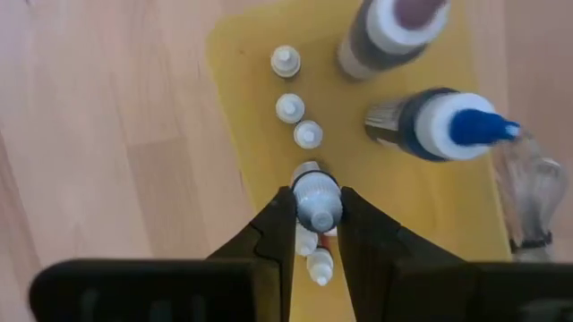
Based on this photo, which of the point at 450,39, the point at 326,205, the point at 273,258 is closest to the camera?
the point at 273,258

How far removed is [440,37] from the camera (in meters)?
0.210

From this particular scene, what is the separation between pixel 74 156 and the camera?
0.734 feet

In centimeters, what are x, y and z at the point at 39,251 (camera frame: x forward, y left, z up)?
(23.4, 20.2, -7.4)

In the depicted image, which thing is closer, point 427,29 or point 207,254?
point 427,29

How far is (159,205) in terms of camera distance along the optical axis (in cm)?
22.8

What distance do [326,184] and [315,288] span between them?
16.4 centimetres

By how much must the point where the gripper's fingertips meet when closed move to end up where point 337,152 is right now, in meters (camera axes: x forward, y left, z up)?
(0.111, -0.027, 0.025)

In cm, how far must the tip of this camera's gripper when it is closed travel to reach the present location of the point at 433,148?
5.8

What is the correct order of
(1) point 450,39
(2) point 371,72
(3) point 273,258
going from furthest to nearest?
(1) point 450,39, (2) point 371,72, (3) point 273,258

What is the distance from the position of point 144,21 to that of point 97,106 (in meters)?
0.073

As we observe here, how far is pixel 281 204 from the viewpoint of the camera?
0.091m

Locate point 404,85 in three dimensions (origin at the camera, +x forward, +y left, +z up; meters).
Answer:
(0.214, -0.086, 0.056)

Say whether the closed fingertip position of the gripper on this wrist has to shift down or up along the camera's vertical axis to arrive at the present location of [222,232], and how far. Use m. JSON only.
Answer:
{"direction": "down", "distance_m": 0.038}

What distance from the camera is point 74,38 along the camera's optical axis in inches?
8.38

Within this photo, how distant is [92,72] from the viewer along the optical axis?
0.216m

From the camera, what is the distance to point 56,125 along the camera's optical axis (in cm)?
22.1

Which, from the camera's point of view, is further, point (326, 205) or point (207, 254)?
point (207, 254)

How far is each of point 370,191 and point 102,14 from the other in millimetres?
239

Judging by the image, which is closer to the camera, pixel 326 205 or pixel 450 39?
pixel 326 205

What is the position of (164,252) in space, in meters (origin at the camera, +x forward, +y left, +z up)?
(0.232, 0.099, -0.074)

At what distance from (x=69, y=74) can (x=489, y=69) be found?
31.3 cm

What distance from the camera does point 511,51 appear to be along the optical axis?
210mm

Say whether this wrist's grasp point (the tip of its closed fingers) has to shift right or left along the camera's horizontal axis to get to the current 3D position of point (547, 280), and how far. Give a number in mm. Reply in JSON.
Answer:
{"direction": "right", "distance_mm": 21}

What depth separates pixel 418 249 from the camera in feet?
0.213

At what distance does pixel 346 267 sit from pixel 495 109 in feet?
0.651

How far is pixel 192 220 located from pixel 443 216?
197 millimetres
